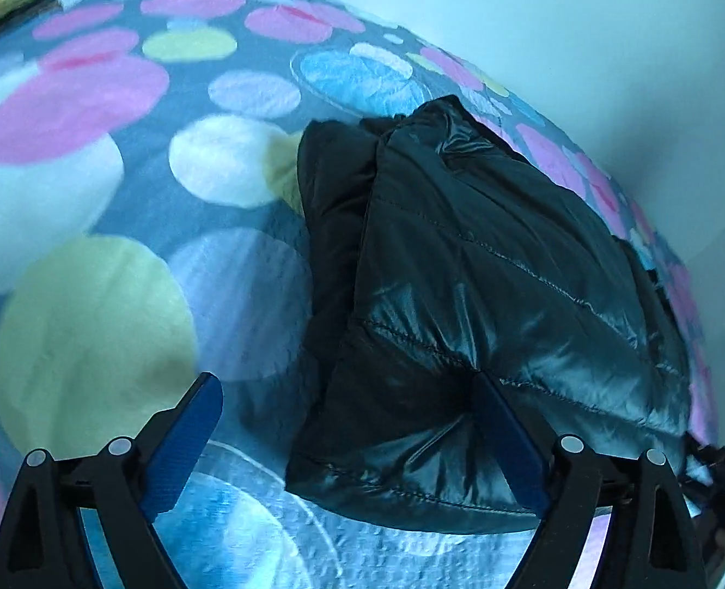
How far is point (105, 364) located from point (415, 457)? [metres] About 0.118 m apart.
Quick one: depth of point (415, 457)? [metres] Close to 0.100 m.
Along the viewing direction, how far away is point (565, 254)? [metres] 0.140 m or so.
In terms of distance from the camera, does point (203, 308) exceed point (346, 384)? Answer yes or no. Yes.
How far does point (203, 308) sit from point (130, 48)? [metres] They're about 0.287 m apart.
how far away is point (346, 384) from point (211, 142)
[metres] Estimated: 0.164 m.
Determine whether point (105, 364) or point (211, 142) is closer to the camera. I'd say point (105, 364).
